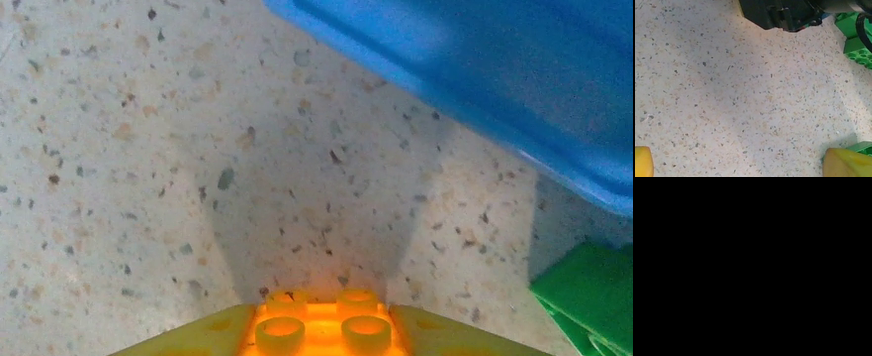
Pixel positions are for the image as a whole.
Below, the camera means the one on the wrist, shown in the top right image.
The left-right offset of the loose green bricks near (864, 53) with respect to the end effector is 145 millimetres right.
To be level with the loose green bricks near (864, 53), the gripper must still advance 201 millimetres.
